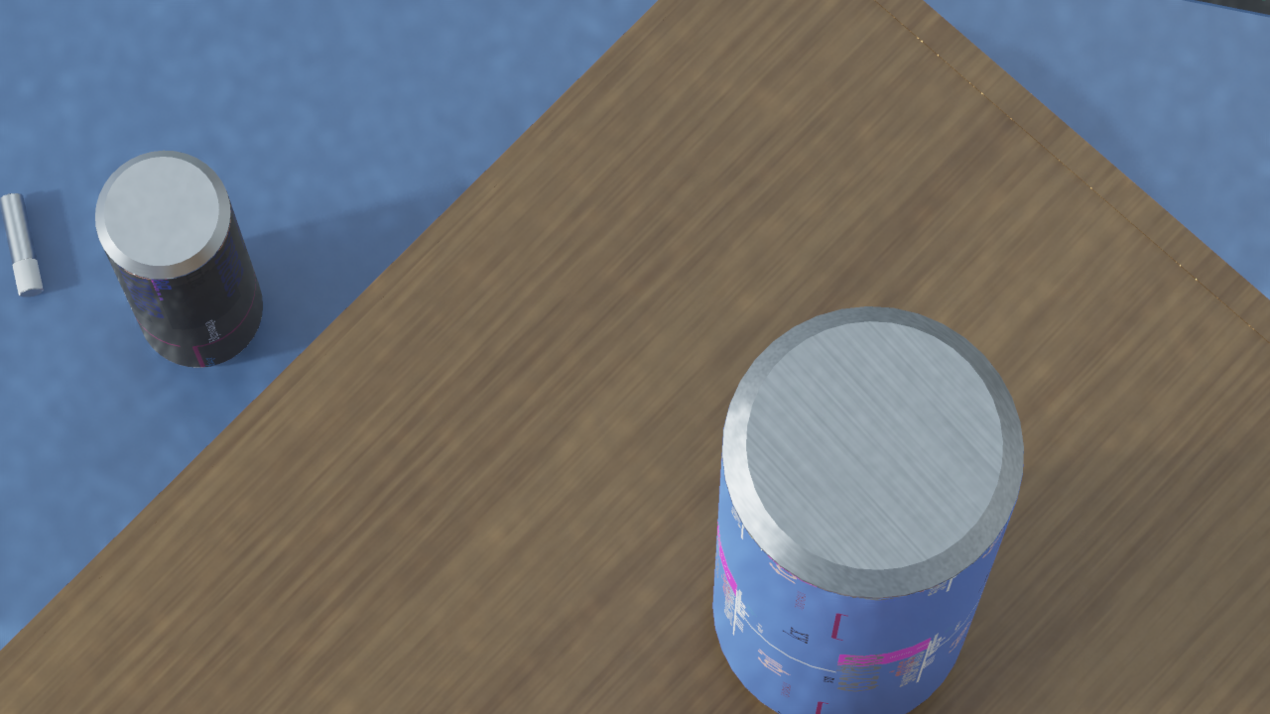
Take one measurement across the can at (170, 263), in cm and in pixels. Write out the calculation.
Real span ≈ 5.2 cm
Edges: (121, 286), (241, 231)
Apparent span = √((241 − 121)² + (286 − 231)²) = 132 px
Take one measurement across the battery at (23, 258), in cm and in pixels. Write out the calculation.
Real span ≈ 4.6 cm
Edges: (9, 193), (31, 295)
Apparent span = √((31 − 9)² + (295 − 193)²) = 104 px
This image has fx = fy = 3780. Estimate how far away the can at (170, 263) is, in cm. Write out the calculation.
Depth = focal length × real span ÷ apparent span = 3780 × 5.2 ÷ 132 = 148.9 cm
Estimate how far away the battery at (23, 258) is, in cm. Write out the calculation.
Depth = focal length × real span ÷ apparent span = 3780 × 4.6 ÷ 104 = 167.2 cm
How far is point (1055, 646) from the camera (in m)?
0.787
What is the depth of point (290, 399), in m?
0.803
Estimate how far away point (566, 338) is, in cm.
80.7
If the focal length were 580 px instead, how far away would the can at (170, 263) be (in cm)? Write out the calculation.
Depth = focal length × real span ÷ apparent span = 580 × 5.2 ÷ 132 = 22.8 cm
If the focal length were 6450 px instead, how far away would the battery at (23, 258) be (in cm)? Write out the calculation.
Depth = focal length × real span ÷ apparent span = 6450 × 4.6 ÷ 104 = 285.3 cm
